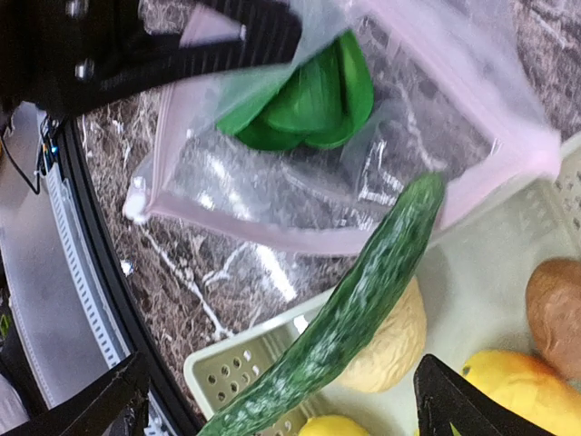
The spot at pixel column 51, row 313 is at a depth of 17.2 inches.
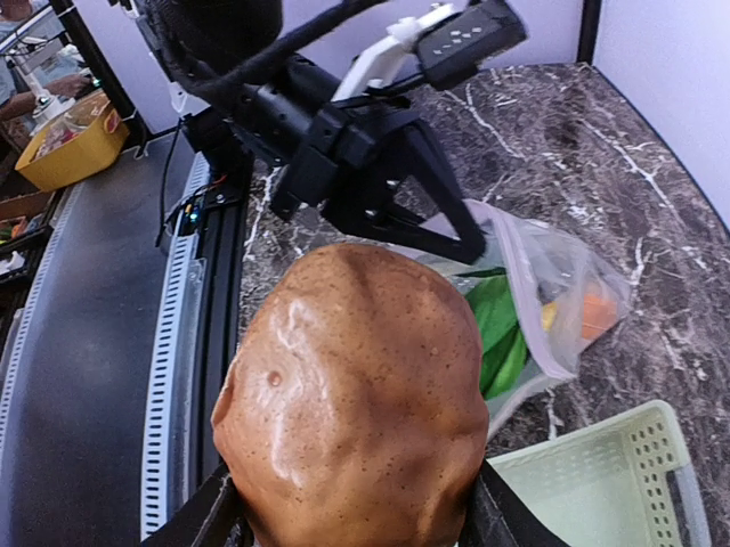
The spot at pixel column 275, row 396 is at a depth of 2.7 inches.
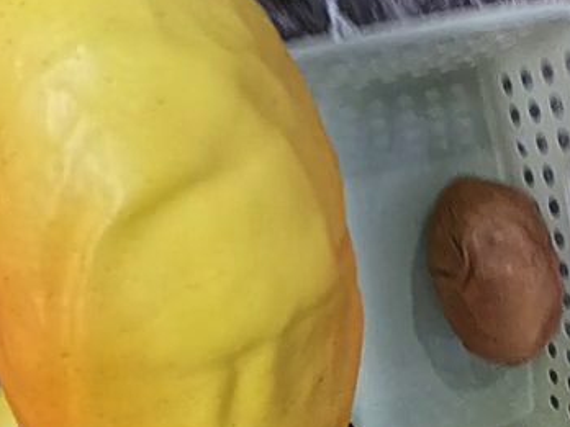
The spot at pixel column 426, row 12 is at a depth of 10.4 inches.
